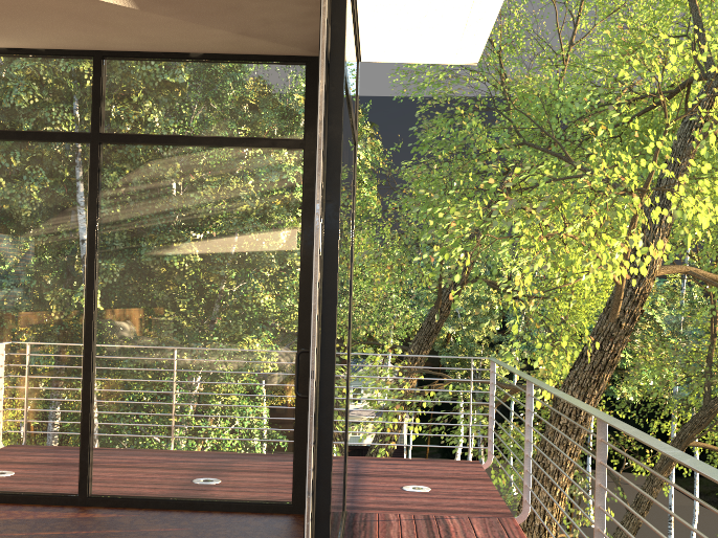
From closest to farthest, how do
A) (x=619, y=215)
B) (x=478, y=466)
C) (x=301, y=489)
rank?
(x=301, y=489) → (x=619, y=215) → (x=478, y=466)

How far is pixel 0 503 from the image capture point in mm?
5001

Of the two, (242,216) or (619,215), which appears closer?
(242,216)

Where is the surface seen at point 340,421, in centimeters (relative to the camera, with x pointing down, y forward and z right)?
(67, 404, -8)

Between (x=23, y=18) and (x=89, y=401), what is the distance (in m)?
2.02

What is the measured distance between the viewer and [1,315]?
16.6 feet

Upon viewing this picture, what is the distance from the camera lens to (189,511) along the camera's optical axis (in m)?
4.97

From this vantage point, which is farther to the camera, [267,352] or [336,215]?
[267,352]

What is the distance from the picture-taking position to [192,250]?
504cm

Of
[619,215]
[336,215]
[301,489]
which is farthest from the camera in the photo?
[619,215]

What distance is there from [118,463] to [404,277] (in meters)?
8.34

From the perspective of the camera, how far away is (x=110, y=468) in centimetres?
501

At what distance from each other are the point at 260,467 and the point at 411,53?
2451mm

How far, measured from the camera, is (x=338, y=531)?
4.19m

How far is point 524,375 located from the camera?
5276mm

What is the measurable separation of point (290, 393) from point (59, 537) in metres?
1.37

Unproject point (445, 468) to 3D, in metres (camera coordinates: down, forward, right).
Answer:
(1.40, 6.45, 0.60)

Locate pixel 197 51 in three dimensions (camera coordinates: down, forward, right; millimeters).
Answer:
(-1173, 5034, -873)

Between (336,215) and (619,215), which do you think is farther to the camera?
(619,215)

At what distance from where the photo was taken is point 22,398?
5.04 meters

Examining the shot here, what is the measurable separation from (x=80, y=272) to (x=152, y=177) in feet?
2.14

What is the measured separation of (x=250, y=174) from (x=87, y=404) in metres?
1.54

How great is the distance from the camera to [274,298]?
502cm
